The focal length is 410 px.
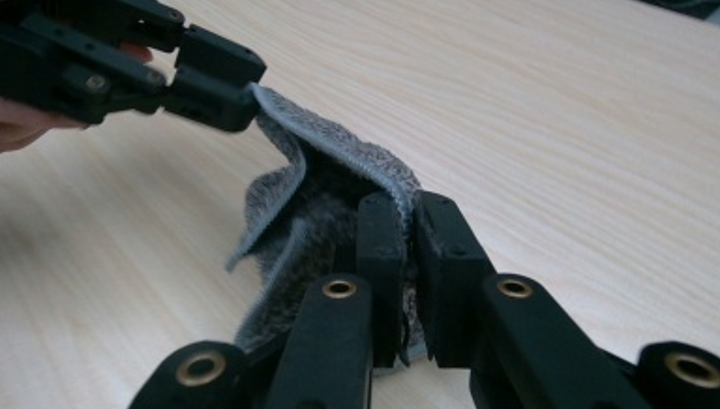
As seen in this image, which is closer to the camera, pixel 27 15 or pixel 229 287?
pixel 27 15

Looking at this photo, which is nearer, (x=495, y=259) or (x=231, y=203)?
(x=495, y=259)

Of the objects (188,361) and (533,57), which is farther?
(533,57)

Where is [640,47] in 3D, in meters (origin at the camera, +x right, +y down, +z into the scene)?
(0.252, -0.141, 0.356)

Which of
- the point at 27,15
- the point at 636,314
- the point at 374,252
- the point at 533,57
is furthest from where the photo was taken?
the point at 533,57

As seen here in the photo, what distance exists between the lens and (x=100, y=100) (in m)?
0.153

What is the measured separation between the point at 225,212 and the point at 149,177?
2.72 inches

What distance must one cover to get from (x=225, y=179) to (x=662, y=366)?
26.4 centimetres

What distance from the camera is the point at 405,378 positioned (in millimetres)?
198

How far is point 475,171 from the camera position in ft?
0.902

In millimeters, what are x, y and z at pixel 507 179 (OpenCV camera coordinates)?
(99, -17, 270)

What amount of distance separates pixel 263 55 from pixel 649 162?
32.0 cm

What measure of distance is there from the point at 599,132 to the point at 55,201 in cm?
38.4

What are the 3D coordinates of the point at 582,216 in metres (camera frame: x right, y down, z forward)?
(0.138, 0.008, 0.250)

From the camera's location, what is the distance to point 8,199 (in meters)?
0.279

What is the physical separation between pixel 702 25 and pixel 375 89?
32.4 centimetres

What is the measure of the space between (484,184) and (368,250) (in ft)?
0.662

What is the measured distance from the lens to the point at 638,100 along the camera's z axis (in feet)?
1.026

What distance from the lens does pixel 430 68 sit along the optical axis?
0.345m

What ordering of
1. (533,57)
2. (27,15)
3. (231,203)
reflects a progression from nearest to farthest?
(27,15)
(231,203)
(533,57)

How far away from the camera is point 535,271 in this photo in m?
0.229

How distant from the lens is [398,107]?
12.48 inches

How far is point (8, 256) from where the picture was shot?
25.1 cm
